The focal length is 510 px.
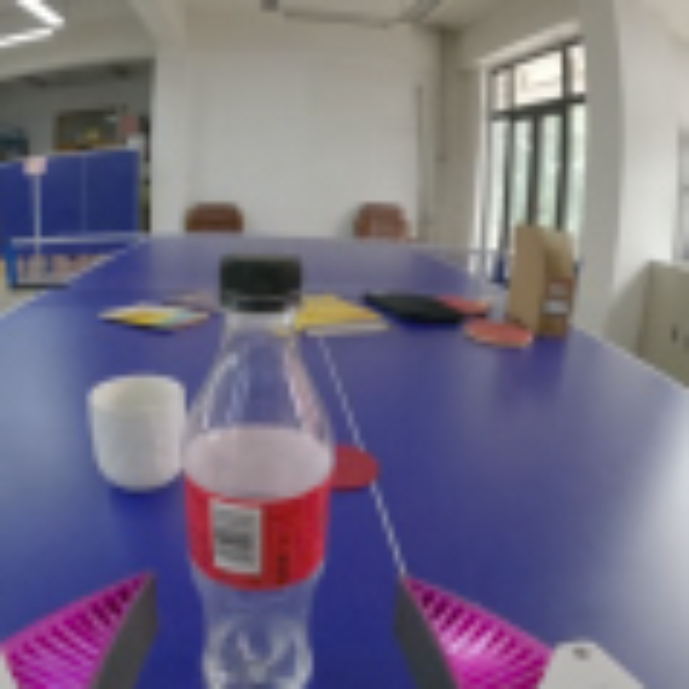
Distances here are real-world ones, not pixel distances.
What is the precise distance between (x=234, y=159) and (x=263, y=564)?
674.2 centimetres

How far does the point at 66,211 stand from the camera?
5798 mm

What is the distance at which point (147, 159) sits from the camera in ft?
19.827

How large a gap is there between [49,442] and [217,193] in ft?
20.941

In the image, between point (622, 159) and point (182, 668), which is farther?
point (622, 159)

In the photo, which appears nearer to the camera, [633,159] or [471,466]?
[471,466]

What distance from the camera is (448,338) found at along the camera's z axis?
1.045m

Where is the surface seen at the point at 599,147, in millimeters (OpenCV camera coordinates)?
(1913, -1474, 3180)

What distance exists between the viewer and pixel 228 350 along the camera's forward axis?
180mm

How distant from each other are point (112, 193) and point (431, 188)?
4275 millimetres

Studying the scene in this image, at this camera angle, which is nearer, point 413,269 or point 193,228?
point 413,269

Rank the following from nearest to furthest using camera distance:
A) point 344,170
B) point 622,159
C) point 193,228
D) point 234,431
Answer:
point 234,431
point 622,159
point 193,228
point 344,170

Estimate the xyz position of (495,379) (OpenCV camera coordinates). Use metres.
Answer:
(0.255, 0.054, 0.827)

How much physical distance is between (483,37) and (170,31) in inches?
146.91

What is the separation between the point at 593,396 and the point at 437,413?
1.068 feet

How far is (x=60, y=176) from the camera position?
5.645 meters

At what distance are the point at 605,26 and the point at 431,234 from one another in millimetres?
4417

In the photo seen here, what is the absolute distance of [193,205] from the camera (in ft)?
20.491

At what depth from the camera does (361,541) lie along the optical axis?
0.398 m

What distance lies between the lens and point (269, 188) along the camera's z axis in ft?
21.196

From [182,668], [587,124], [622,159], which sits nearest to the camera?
[182,668]

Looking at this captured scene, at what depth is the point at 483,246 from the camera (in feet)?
20.678

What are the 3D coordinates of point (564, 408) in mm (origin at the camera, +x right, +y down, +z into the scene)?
(342, 90, 725)
